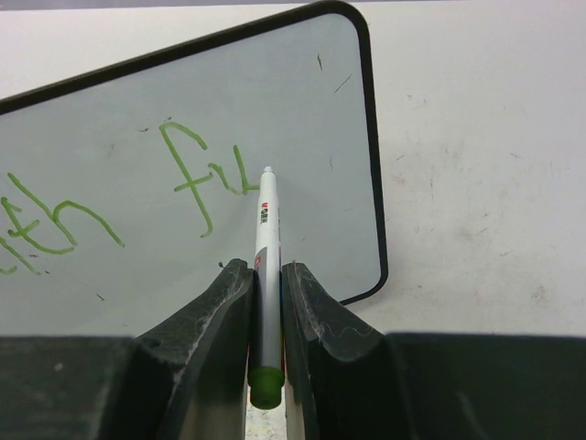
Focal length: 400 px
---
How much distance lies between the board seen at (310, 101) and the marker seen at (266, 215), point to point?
Around 7.0 cm.
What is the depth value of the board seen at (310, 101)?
Around 20.4 cm.
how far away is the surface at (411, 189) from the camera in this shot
Around 37.6 cm.
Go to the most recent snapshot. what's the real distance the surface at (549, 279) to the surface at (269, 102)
Around 27.7 cm.
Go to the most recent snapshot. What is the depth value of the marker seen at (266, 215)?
Around 17.1 cm.
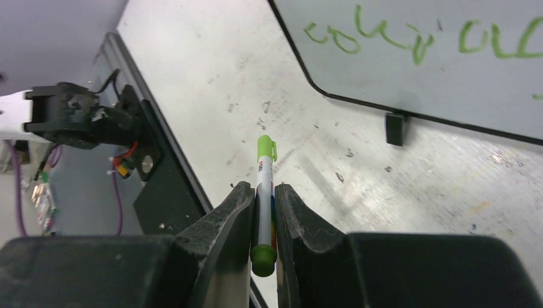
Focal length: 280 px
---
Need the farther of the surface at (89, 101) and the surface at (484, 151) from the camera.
The surface at (89, 101).
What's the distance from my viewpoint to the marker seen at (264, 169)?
Around 17.1 cm.
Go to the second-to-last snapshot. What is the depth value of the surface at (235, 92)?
Around 19.0 cm.
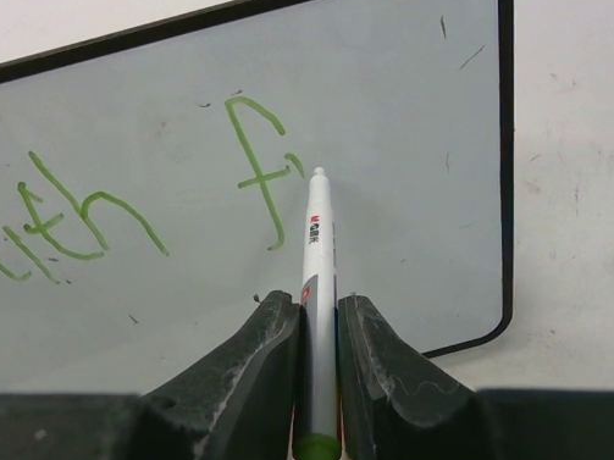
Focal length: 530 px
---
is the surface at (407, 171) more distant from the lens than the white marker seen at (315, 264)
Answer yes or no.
Yes.
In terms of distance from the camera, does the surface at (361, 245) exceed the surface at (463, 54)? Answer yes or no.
Yes.
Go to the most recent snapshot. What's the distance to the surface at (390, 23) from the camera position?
Around 18.5 cm.
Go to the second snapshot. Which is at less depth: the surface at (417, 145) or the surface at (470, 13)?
The surface at (470, 13).
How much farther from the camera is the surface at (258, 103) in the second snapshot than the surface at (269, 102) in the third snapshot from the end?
13.5 cm.
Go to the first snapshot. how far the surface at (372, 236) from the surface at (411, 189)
Around 12.5 cm.
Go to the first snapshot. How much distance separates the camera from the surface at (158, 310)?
Around 26.6 cm.
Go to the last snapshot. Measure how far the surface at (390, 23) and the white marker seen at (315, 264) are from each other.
Around 9.0 cm.
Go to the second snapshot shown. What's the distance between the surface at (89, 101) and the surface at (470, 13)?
Around 44.5 cm.
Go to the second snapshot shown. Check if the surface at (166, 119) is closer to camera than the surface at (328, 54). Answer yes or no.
No.
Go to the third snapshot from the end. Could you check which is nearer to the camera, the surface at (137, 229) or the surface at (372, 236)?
The surface at (137, 229).
